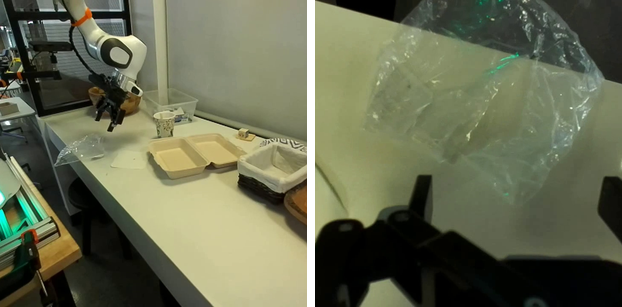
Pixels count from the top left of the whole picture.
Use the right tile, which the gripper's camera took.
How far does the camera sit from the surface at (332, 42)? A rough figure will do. around 23 cm
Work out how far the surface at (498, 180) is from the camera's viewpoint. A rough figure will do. around 26 cm
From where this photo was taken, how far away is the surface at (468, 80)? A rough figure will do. around 26 cm
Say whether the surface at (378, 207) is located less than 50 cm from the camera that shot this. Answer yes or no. yes
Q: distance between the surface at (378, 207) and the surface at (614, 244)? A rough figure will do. around 21 cm
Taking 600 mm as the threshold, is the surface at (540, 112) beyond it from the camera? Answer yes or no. no
